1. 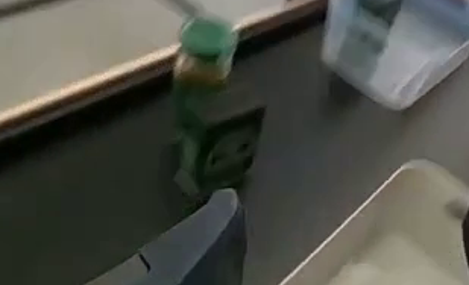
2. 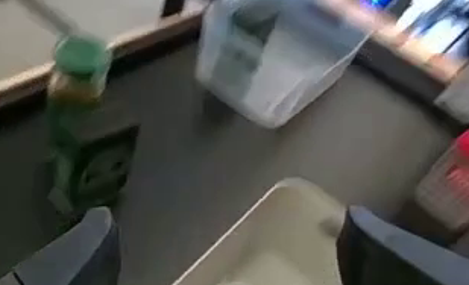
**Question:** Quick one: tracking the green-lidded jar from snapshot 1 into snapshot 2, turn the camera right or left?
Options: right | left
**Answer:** left

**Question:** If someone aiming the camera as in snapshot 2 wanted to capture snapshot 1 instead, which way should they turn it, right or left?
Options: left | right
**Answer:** left

